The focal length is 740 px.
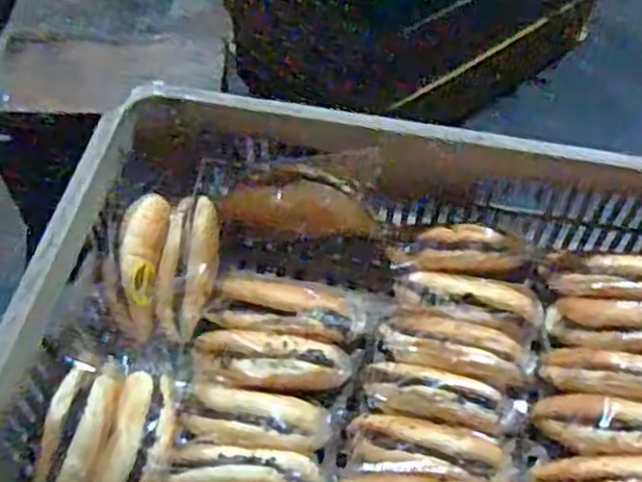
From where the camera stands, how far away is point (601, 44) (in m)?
1.78

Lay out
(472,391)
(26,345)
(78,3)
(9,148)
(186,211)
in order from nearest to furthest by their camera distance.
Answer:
(26,345), (472,391), (186,211), (9,148), (78,3)

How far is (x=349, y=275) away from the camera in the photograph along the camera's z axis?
786mm

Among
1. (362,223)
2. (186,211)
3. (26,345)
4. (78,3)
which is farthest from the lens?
(78,3)

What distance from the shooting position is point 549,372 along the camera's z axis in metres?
0.67

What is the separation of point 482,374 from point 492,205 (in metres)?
0.20

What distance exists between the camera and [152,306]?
26.92 inches

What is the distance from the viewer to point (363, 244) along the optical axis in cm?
78.1

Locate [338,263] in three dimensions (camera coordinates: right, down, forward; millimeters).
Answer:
(19, 25, 779)

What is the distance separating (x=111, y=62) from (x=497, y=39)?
595 millimetres

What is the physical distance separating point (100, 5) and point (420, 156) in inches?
38.13

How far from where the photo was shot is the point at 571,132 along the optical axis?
172.7cm

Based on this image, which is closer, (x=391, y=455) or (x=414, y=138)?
(x=391, y=455)

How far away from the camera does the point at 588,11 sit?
4.339 ft

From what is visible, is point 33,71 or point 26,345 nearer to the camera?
point 26,345

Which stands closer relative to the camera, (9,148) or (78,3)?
(9,148)

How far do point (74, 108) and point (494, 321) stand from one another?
2.248 feet

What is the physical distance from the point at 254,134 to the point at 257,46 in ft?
1.62

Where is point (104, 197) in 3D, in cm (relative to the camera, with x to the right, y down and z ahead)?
(-19.4, -3.9, 67.3)

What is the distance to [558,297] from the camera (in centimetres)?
72.8

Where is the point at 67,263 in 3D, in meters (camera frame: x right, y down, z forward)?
(-0.213, 0.020, 0.627)

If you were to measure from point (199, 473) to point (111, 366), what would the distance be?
121mm

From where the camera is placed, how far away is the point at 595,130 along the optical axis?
1712 mm
